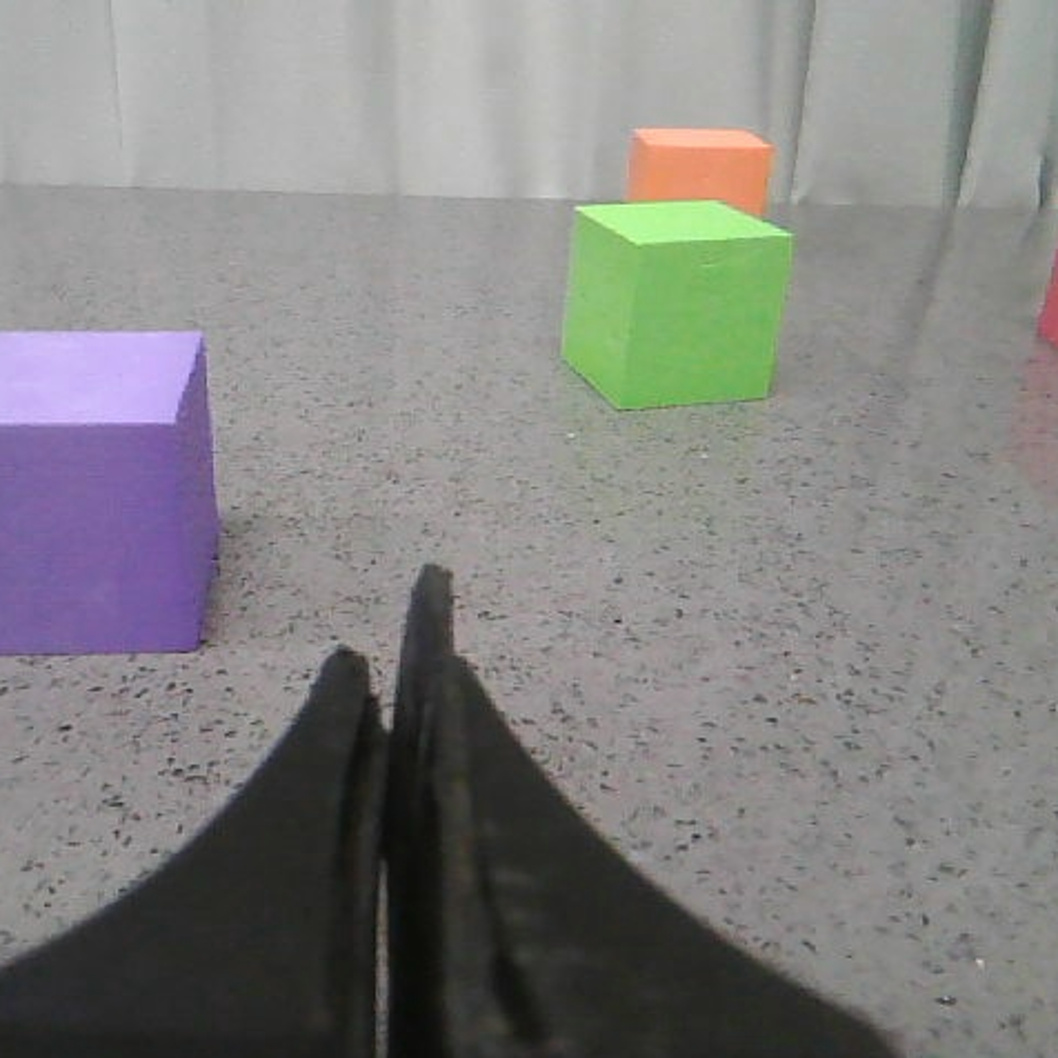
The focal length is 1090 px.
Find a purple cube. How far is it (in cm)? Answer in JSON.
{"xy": [54, 450], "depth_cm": 23.4}
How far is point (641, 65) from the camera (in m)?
0.695
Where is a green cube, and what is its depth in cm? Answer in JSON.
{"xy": [676, 298], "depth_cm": 38.4}
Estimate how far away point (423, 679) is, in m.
0.111
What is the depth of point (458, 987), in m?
0.070
